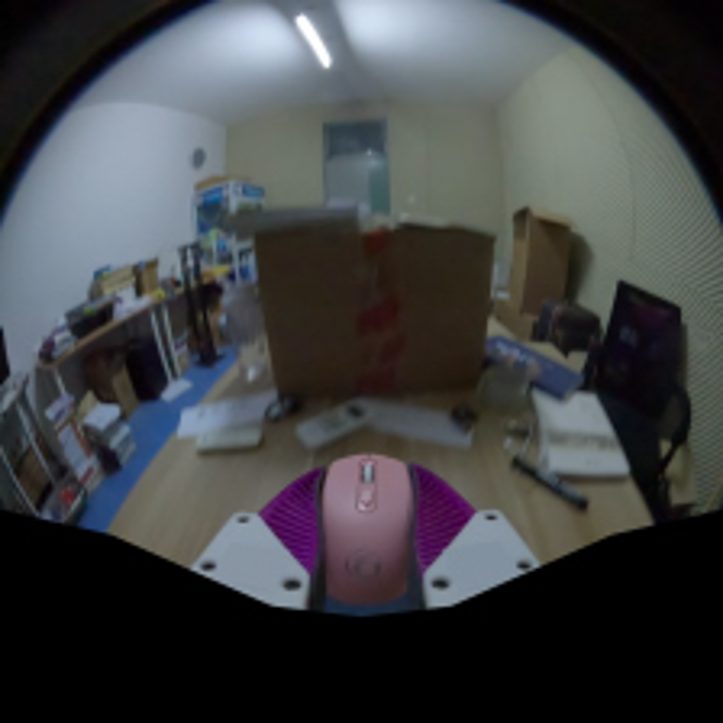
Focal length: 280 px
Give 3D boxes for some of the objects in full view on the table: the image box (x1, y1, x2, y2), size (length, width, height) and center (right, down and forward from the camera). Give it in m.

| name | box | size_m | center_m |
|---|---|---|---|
| black marker pen | [513, 455, 587, 510] | [0.146, 0.024, 0.017] | [0.267, 0.172, 0.297] |

